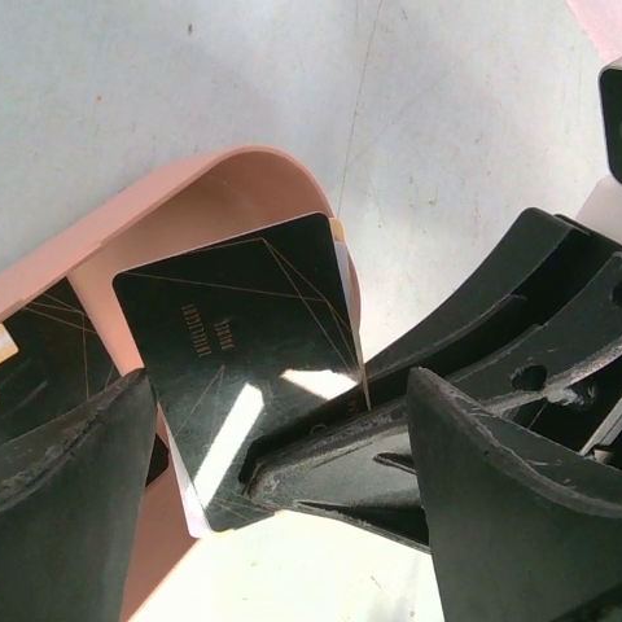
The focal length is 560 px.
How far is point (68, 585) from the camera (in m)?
0.089
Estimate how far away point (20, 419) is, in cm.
17.1
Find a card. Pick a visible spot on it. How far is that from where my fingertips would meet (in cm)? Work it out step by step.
Where the fingertips would meet: pixel (280, 379), depth ≈ 14.9 cm
Card: pixel (236, 307), depth ≈ 13.4 cm
Forward = object depth − fingertip depth = 13.4 − 14.9 = -1.5 cm
Right of the fingertips ≈ -1.0 cm
Down from the fingertips ≈ -1.9 cm
Distance = √(forward² + right² + down²) = √((-1.5)² + (-1.0)² + (-1.9)²) = 2.6 cm
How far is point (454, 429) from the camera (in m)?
0.107
